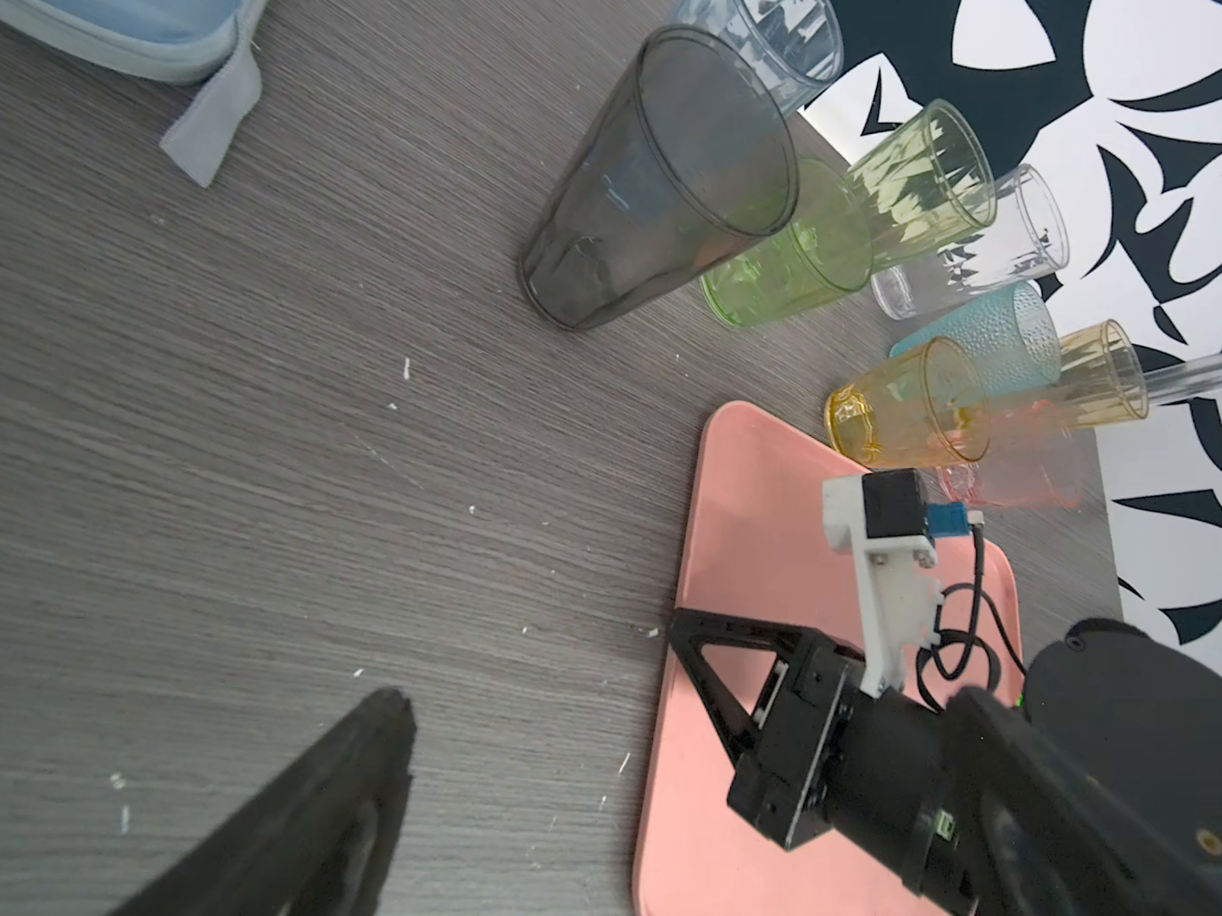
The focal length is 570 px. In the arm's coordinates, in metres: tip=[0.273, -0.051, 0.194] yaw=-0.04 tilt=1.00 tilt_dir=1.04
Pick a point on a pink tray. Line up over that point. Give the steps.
Pink tray: at (717, 878)
Spot straight below the gripper: (400, 675)
Error right in the picture ≈ 0.166 m
Error up in the picture ≈ -0.095 m
Picture right, in the arm's axes = (cos(yaw), sin(yaw)) = (cos(-0.04), sin(-0.04)) = (0.999, -0.040)
Picture up, in the arm's axes = (-sin(yaw), cos(yaw)) = (0.040, 0.999)
Move = error right · picture right + error up · picture up = 0.166 · (0.999, -0.040) + (-0.095) · (0.040, 0.999) = (0.162, -0.102) m
Target = tip + move = (0.273, -0.051) + (0.162, -0.102) = (0.435, -0.153) m
Length of the move = √(0.162² + (-0.102)²) = 0.191 m
Already lined up (within 0.02 m)? 0.191 ≥ 0.02, so no
